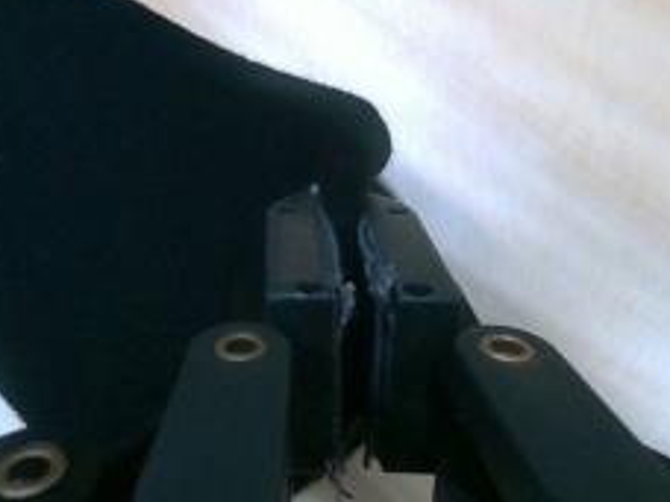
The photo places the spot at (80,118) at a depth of 6 inches.
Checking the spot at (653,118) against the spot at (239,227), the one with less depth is the spot at (239,227).
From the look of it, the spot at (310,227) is 4 inches from the camera.
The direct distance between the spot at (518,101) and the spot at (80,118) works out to 4 inches.
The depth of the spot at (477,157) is 6 inches.
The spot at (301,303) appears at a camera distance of 3 inches.
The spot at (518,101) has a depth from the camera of 7 inches.
